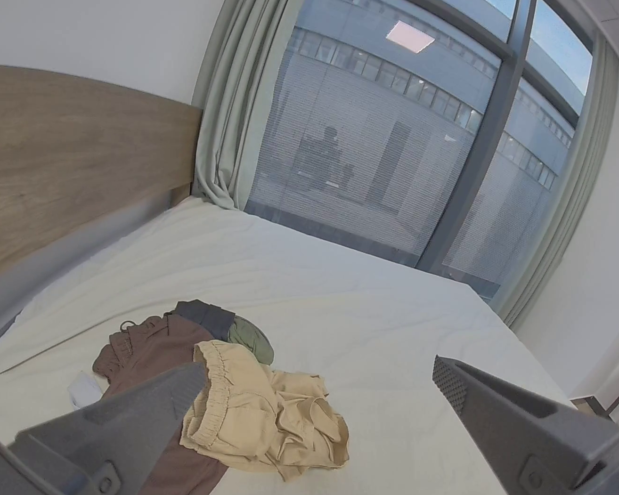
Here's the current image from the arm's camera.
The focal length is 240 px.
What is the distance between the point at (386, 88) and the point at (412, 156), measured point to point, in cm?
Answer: 44.3
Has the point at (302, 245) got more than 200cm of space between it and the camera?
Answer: no
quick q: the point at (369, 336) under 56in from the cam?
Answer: yes
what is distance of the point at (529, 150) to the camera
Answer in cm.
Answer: 128.6
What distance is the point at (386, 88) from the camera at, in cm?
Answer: 123.3
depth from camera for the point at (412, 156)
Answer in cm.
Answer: 140.3
